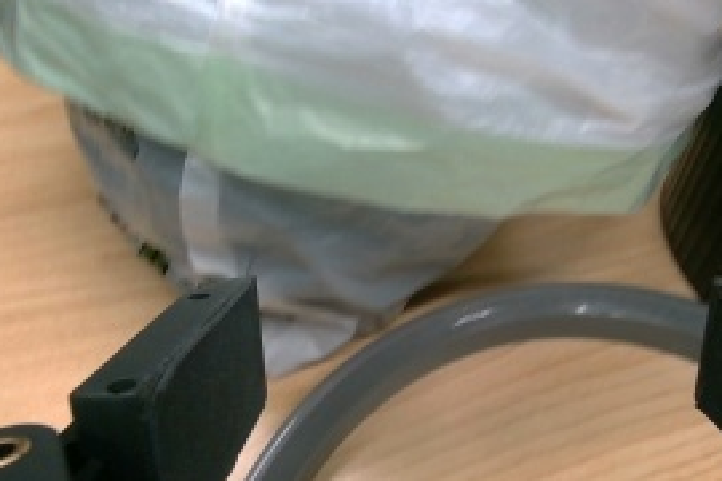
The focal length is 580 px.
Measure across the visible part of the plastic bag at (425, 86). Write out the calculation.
True size ≈ 19.6 cm
Opposite edges: (49, 86), (715, 86)
Apparent size = 715 − 49 = 666 px
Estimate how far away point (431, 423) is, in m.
0.20
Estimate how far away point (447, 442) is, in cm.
20.0
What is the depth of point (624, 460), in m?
0.20
